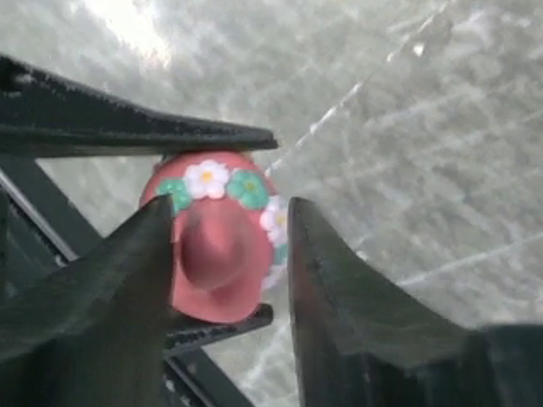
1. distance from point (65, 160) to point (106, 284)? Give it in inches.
Close to 16.4 inches.
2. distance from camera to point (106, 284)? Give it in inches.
Depth: 3.7 inches.
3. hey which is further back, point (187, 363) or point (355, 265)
Point (187, 363) is farther.
